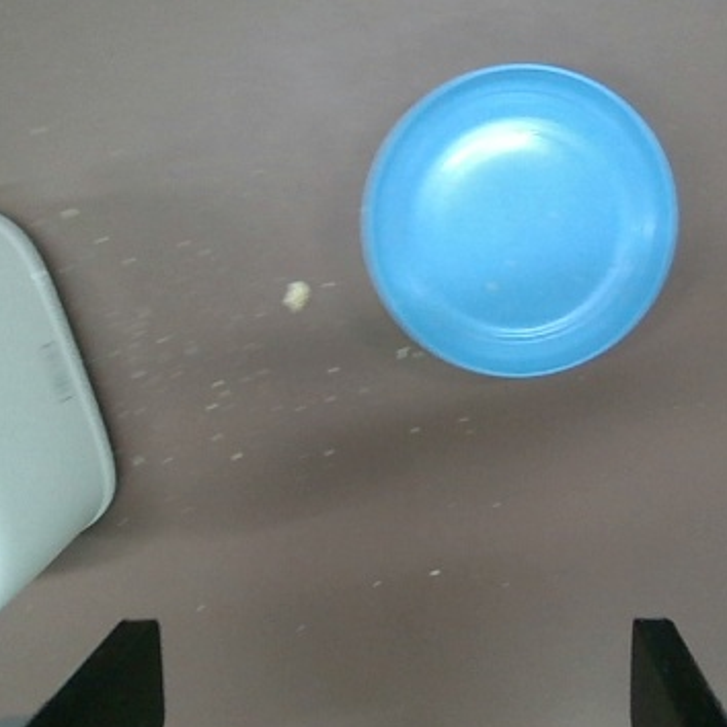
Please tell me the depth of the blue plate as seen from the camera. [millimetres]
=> 523
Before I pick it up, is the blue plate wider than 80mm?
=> yes
